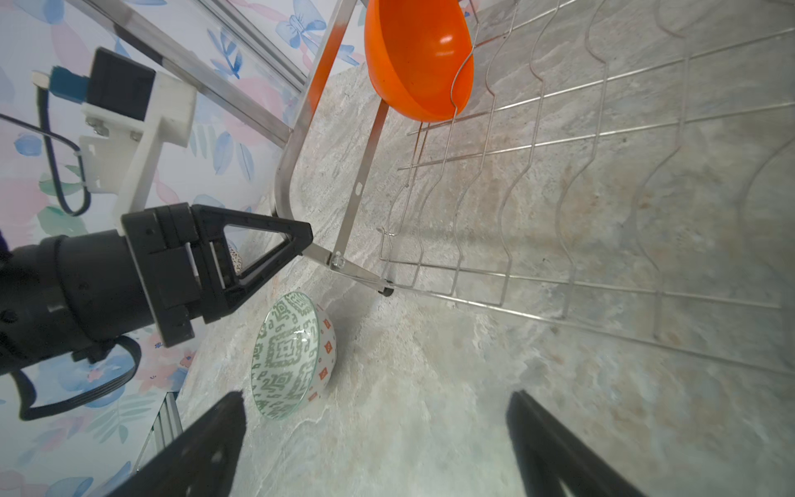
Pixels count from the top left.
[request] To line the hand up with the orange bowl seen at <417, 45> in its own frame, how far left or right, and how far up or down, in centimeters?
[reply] Aligning the claw with the orange bowl seen at <417, 45> in the gripper's frame takes 4.0 centimeters to the right and 12.7 centimeters up.
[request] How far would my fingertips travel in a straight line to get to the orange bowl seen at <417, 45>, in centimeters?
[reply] Something like 26.5 centimeters.
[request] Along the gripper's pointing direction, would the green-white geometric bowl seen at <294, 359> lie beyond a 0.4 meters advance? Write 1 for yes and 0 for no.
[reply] 0
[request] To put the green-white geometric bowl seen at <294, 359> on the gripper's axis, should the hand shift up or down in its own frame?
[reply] To aim directly at the green-white geometric bowl seen at <294, 359>, the end effector must shift, in its own frame, down.
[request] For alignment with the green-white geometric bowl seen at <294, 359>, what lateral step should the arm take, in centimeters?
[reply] 9.7 centimeters to the left to line up with the green-white geometric bowl seen at <294, 359>.
